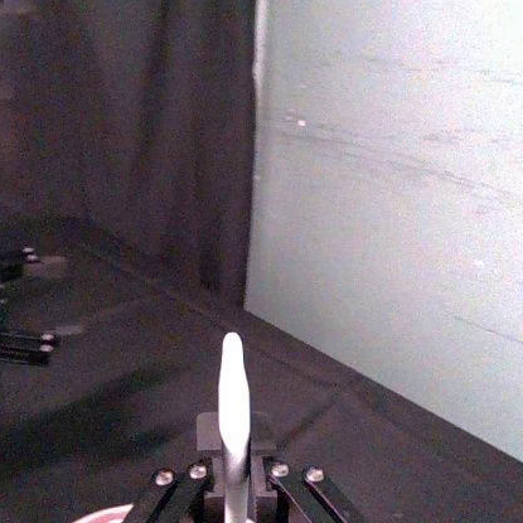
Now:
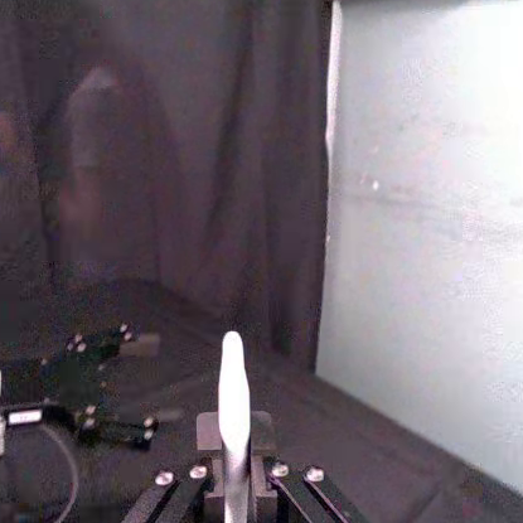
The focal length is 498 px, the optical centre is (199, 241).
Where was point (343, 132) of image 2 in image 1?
[271, 68]
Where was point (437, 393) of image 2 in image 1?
[355, 324]
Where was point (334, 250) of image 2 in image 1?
[263, 188]
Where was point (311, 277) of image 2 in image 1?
[240, 216]
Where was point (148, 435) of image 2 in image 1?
[44, 348]
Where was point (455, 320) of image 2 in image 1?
[372, 254]
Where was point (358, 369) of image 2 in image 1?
[284, 305]
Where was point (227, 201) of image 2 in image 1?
[155, 137]
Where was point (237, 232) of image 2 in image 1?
[166, 170]
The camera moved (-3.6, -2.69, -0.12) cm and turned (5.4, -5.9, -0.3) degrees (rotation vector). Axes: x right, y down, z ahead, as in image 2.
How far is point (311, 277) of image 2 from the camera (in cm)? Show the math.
Match in image 1: (240, 216)
Lens distortion: small
Without the rotation = (240, 216) rotated by (-5.4, 5.9, 0.3) degrees = (292, 263)
Shift in x = 292 - 311 = -19 px
Pixels from centre = 292 - 199 = 93 px
Depth = (focal length * move right - pixels from centre * move ahead) / shift = (498 * (-3.6) - 93 * (-0.12)) / (-19) = (-1792.8 - (-11.16)) / (-19) = -1781.64 / (-19) = 93.8 cm
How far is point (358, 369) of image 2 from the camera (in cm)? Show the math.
Match in image 1: (284, 305)
Lens distortion: small
Without the rotation = (284, 305) rotated by (-5.4, 5.9, 0.3) degrees = (339, 356)
Shift in x = 339 - 358 = -19 px
Pixels from centre = 339 - 199 = 140 px
Depth = (focal length * move right - pixels from centre * move ahead) / shift = (498 * (-3.6) - 140 * (-0.12)) / (-19) = (-1792.8 - (-16.8)) / (-19) = -1776 / (-19) = 93.5 cm
